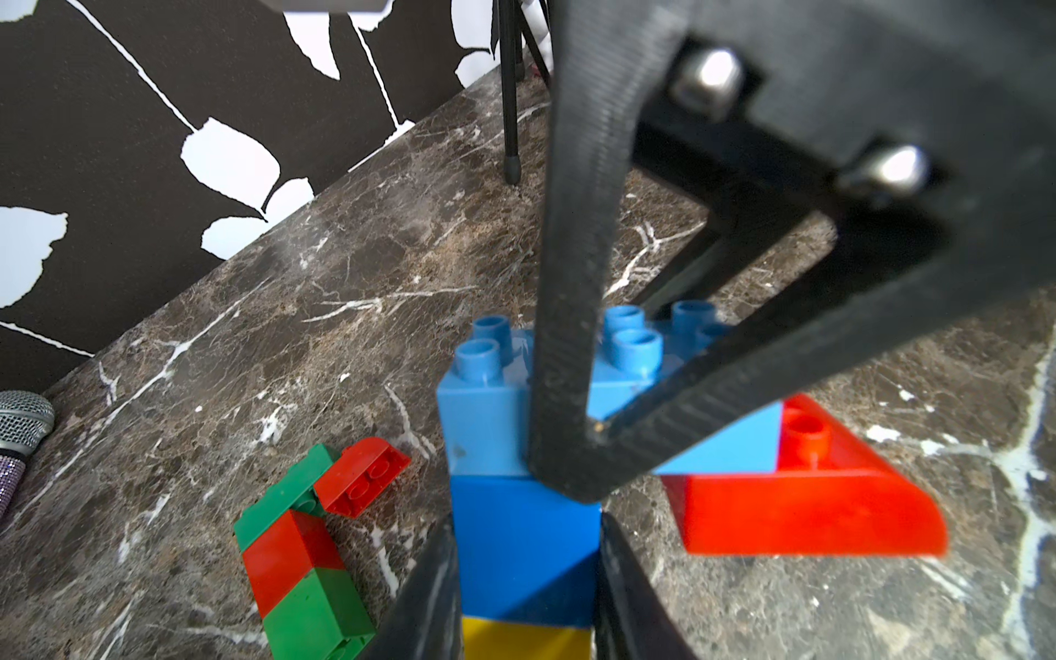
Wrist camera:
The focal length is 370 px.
If the two objects switched spots, which would shift left in the camera's view, the dark green brick at 317,626 or the blue brick at 526,534? -> the blue brick
If you tore the picture into two strips with a vertical tear separating the blue brick at 526,534 from the dark green brick at 317,626, which strip would the blue brick at 526,534 be on, the left or right strip? -> right
Which would a lidar pulse from the camera bounce back from sooner: the dark green brick at 317,626 or the yellow brick at 496,640? -> the yellow brick
